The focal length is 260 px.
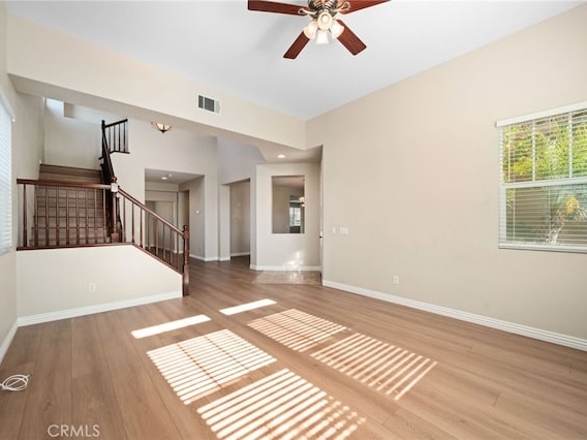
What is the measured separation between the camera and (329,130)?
5.02m

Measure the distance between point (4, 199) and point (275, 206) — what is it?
511 cm

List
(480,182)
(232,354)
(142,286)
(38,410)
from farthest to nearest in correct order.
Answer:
(142,286)
(480,182)
(232,354)
(38,410)

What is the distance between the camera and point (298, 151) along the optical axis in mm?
5595

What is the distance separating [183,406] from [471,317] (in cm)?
332

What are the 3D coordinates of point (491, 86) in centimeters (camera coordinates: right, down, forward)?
(233, -158, 310)

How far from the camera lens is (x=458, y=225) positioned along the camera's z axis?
337 centimetres

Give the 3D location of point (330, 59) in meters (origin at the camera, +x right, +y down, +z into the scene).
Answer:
(0.47, -2.08, 3.38)

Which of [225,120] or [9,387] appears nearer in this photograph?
[9,387]

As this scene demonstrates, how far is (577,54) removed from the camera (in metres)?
2.57

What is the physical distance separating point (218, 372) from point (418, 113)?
4010 mm

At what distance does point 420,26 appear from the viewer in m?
2.81

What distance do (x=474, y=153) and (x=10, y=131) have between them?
538cm

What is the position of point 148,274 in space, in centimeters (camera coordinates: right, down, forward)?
(-227, 85, 406)

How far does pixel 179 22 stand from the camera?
108 inches

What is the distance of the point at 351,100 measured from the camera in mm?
4557

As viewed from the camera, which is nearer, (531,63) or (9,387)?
(9,387)

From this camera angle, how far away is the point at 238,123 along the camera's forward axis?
14.3 feet

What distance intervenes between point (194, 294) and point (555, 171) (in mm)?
5089

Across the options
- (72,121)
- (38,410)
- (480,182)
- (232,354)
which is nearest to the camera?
(38,410)

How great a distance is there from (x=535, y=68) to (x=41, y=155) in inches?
338

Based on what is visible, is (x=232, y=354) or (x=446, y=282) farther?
(x=446, y=282)

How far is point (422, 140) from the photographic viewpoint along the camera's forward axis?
12.1 ft
